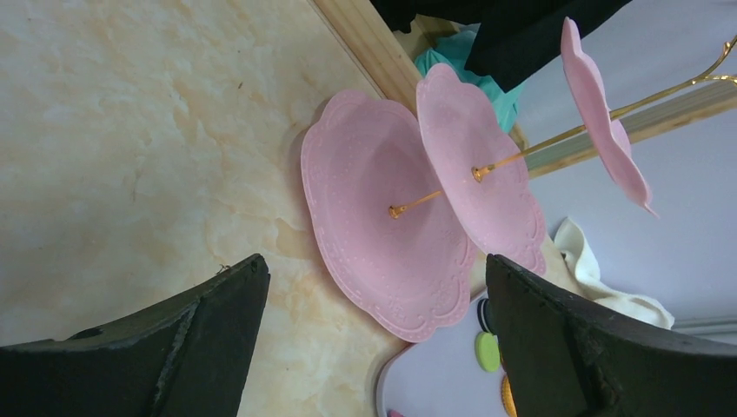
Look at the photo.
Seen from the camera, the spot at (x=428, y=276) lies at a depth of 16.0 inches.
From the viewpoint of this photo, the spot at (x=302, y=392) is 10.4 inches away.
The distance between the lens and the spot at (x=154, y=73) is 9.9 inches.
